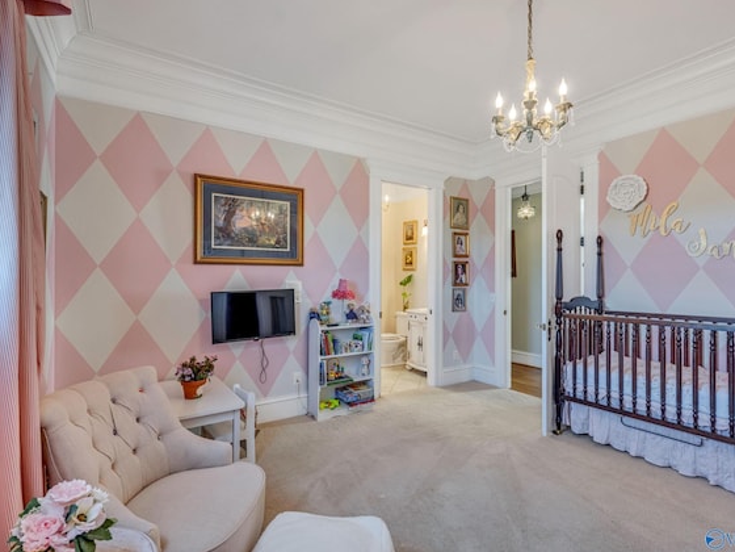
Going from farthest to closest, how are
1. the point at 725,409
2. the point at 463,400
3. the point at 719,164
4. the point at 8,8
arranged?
the point at 463,400 → the point at 719,164 → the point at 725,409 → the point at 8,8

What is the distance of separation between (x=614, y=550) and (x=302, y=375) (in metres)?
2.49

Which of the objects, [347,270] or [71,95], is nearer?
[71,95]

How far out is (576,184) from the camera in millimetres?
3569

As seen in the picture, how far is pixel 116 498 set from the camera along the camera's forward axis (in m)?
1.34

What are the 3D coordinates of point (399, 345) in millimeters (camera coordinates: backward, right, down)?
(-5461, 435, 944)

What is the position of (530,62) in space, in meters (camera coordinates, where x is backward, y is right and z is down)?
(-2.17, 0.88, -1.15)

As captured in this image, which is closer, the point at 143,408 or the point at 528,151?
the point at 143,408

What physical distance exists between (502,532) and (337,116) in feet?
11.1

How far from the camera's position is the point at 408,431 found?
126 inches

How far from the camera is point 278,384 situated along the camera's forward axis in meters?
3.49

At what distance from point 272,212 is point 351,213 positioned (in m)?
0.82

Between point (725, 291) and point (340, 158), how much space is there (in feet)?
10.6

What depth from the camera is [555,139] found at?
12.0ft

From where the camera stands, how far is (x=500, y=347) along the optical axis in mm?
4604

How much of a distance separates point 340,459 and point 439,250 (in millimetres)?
2593

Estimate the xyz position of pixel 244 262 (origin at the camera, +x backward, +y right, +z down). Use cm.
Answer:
(-329, -103, -11)

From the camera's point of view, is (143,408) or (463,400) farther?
(463,400)

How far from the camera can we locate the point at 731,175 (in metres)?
2.92

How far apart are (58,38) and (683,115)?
4418 millimetres

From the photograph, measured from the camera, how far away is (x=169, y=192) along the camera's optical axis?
9.83ft

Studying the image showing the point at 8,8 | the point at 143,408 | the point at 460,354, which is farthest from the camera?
the point at 460,354

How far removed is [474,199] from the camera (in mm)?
4870
